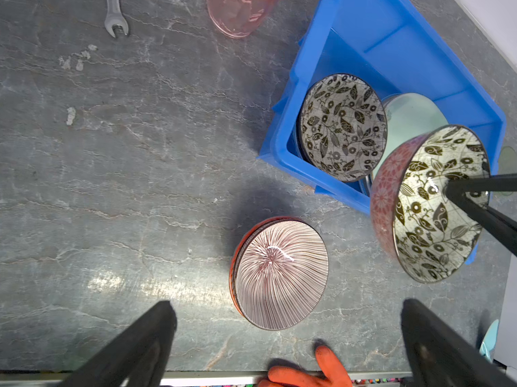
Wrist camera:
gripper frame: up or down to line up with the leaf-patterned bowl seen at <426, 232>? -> down
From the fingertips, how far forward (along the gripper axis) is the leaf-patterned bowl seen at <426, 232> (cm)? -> 12.0
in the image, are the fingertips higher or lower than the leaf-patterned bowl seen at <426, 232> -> lower
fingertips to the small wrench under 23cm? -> no
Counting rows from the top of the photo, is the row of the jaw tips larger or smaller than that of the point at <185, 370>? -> smaller
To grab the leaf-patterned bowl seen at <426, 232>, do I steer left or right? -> right
